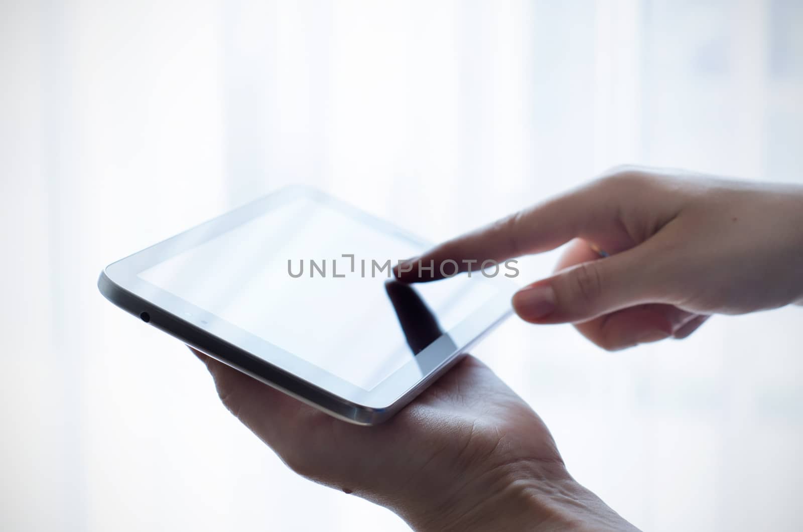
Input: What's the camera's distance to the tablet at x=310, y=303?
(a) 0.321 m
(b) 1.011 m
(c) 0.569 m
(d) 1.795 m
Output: (a)
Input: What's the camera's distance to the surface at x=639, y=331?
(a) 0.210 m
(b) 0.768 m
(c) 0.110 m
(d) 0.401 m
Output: (d)
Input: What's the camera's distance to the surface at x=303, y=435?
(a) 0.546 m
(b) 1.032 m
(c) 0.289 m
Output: (c)
